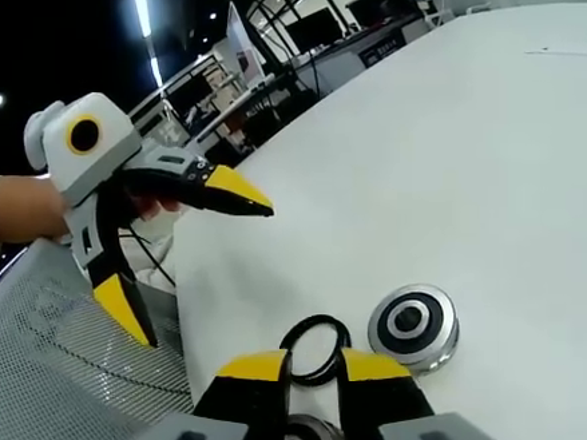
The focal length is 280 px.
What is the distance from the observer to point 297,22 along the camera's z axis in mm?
2155

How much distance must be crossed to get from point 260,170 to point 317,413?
1.355 ft

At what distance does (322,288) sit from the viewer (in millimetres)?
187

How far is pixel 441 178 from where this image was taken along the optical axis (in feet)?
0.644

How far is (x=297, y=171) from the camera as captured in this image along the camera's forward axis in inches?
14.67

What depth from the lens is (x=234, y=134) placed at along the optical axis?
131.70 inches

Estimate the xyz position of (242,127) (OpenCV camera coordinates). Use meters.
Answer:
(-0.631, -1.136, 3.338)

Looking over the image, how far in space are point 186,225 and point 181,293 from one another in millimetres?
217

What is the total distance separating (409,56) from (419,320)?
0.655 m

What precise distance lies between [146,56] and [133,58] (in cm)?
26.4

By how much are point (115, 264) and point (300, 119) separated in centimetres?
53.6

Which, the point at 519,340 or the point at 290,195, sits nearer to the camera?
the point at 519,340

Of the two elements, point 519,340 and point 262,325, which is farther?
point 262,325

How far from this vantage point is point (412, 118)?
30.3cm

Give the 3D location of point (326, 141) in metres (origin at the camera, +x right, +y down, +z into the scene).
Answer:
(0.049, -0.116, 0.403)

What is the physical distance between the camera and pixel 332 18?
87.62 inches

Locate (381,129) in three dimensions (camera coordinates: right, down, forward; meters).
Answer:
(0.109, -0.113, 0.328)

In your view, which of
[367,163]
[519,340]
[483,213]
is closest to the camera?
[519,340]

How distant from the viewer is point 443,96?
0.300m

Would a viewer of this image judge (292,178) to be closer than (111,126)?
No

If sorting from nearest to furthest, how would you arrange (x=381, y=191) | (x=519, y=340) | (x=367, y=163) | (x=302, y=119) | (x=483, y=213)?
(x=519, y=340)
(x=483, y=213)
(x=381, y=191)
(x=367, y=163)
(x=302, y=119)

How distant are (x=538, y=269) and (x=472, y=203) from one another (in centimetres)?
6.9

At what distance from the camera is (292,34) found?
7.291 ft
